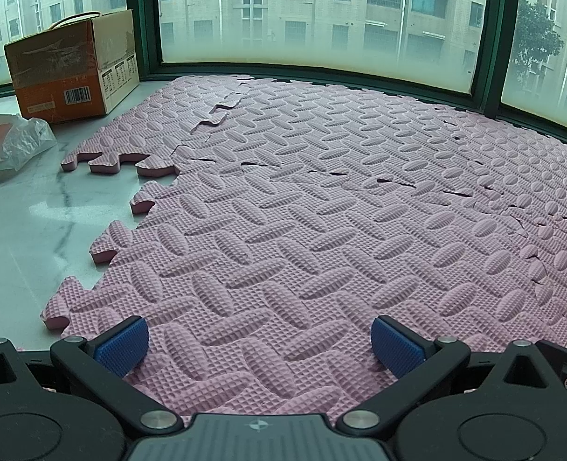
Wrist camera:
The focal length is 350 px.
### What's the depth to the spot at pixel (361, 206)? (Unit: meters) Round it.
The depth is 0.25 meters.

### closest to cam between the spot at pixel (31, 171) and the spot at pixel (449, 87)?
The spot at pixel (31, 171) is closer to the camera.

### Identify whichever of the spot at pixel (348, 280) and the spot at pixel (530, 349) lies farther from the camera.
The spot at pixel (348, 280) is the more distant one.

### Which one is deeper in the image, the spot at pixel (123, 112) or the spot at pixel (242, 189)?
I'd go with the spot at pixel (123, 112).

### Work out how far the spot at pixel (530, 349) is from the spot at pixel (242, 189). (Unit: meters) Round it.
Close to 0.22 meters.

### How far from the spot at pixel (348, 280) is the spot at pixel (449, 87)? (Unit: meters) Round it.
About 0.50 meters apart.

